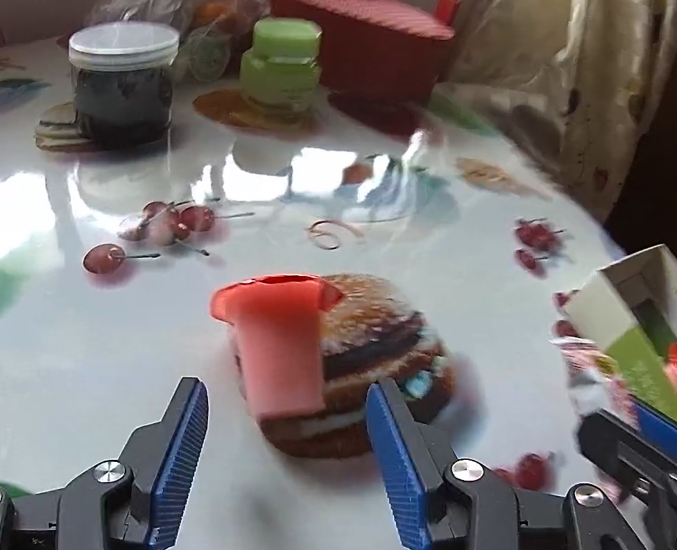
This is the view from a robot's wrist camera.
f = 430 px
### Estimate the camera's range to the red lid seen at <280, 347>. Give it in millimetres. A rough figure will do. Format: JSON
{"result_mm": 136}

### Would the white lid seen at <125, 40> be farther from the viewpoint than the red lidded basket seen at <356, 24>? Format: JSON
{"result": false}

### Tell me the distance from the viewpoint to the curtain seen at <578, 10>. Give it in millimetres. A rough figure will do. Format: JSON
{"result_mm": 507}

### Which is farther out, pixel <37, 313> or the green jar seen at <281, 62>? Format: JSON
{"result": "green jar seen at <281, 62>"}

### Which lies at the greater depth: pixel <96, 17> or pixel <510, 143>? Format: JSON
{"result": "pixel <510, 143>"}

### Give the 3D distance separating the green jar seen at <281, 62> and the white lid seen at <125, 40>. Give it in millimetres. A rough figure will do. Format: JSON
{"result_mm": 112}

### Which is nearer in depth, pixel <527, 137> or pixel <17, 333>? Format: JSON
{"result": "pixel <17, 333>"}

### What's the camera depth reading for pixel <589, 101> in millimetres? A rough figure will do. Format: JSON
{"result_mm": 566}

